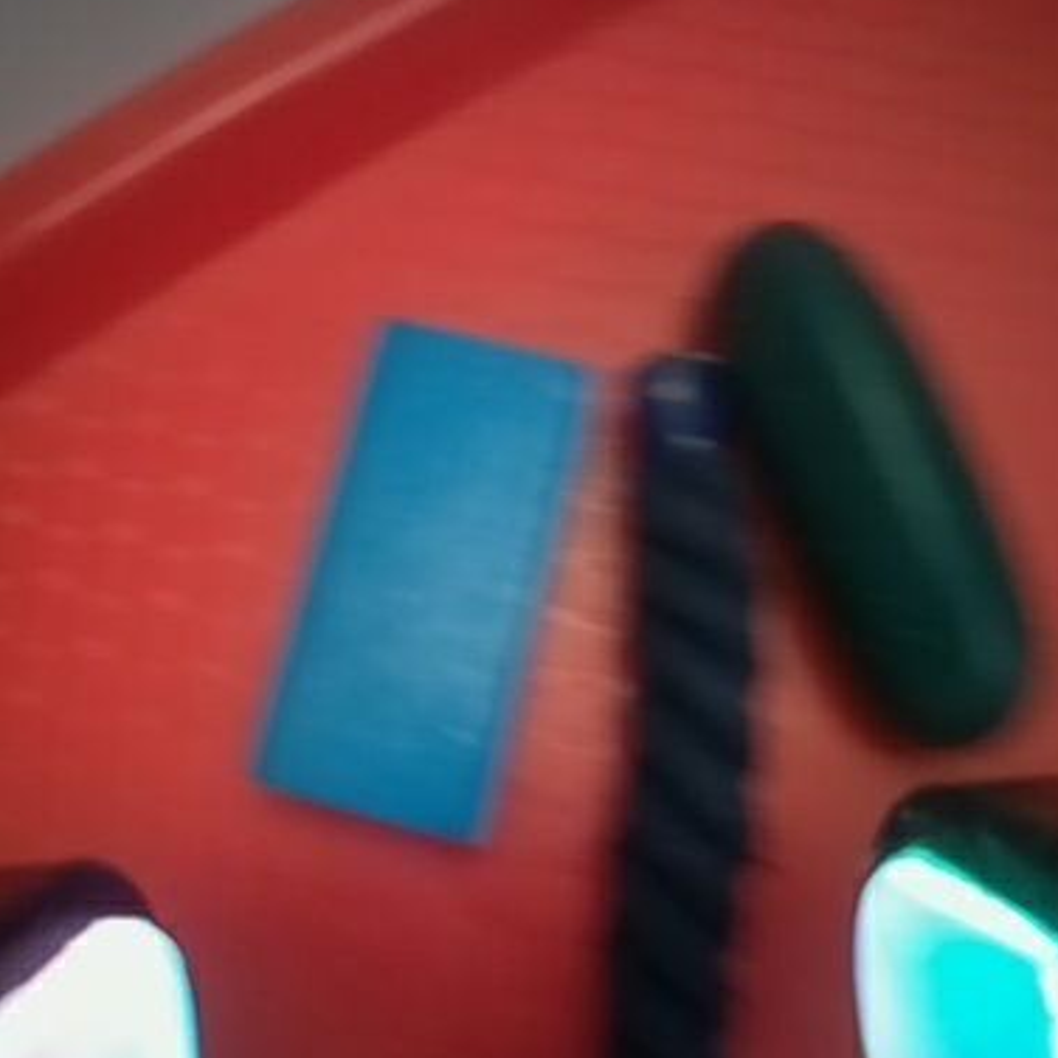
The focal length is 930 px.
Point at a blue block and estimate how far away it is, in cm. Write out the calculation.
Pixel: (429, 578)
Endpoints: (364, 815), (492, 343)
Apparent size = √((492 − 364)² + (815 − 343)²) = 489 px
True size ≈ 6.1 cm
Distance = focal length × true size ÷ apparent size = 930 × 6.1 ÷ 489 = 11.6 cm
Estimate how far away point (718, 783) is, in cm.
11.0
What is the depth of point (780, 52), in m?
0.141
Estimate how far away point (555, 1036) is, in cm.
11.8
